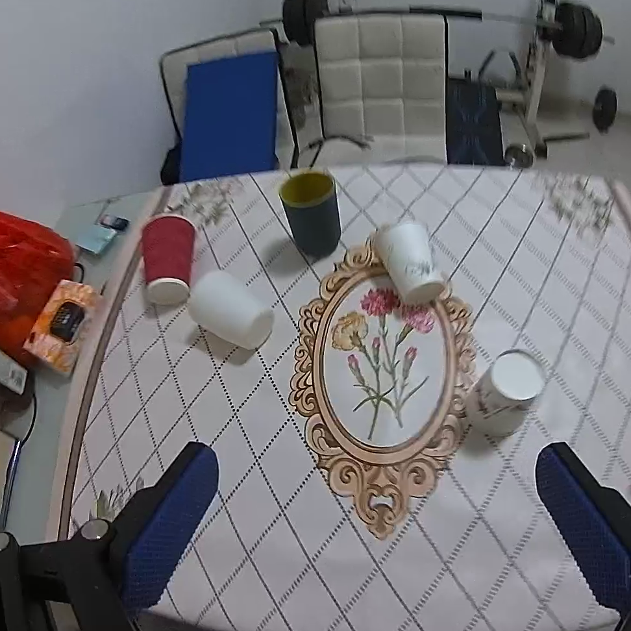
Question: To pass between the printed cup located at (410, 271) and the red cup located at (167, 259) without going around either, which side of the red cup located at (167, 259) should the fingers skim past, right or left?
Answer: right

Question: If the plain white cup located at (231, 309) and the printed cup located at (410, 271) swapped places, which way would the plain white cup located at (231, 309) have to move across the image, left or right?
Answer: right

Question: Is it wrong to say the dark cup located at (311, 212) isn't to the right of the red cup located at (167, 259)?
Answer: yes

